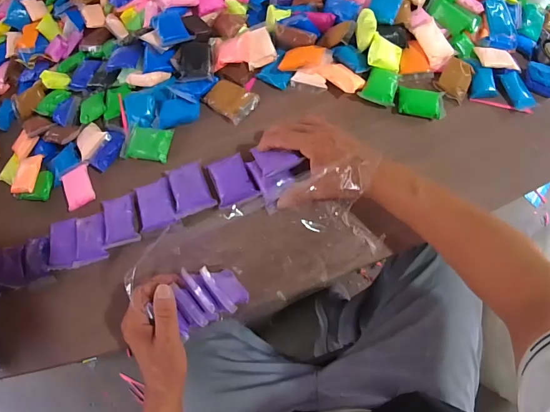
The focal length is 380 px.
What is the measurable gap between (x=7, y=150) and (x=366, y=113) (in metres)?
0.60

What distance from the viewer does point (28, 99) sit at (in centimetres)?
54.9

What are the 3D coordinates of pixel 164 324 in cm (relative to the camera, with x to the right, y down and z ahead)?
(-10.9, 11.6, 35.4)

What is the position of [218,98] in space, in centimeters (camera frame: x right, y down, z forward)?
(-7.9, -14.9, 51.6)

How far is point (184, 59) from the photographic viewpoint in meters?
0.51

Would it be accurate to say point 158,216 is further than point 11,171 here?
No

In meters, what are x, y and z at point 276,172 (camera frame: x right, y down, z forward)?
(0.001, -0.039, 0.441)

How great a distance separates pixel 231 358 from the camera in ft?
1.74

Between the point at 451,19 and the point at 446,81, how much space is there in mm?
114

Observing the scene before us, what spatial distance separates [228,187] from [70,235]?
0.748 ft

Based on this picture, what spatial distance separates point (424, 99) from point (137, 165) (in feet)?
1.34

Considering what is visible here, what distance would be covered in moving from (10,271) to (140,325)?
0.25 m

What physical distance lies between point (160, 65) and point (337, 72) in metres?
0.26

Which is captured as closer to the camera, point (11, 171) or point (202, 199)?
point (202, 199)

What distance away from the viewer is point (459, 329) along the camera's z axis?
458 millimetres

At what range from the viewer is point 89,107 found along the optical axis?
515mm

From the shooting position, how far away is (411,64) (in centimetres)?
51.3

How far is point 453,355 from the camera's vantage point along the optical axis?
0.45 m

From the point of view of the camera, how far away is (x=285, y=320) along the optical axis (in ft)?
3.31

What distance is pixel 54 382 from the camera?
99.1 centimetres

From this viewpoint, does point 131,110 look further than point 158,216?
Yes
